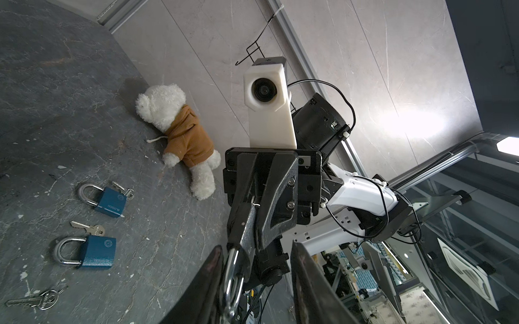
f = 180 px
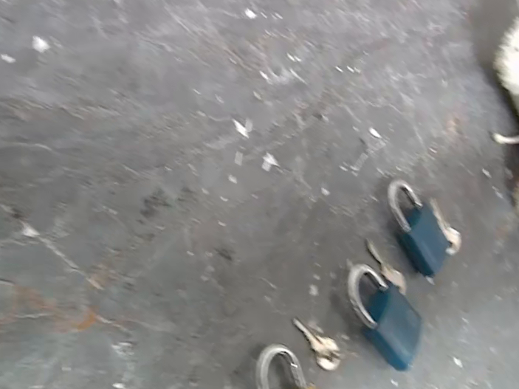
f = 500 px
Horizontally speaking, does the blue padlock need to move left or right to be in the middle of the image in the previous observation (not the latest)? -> right
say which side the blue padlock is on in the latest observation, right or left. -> right
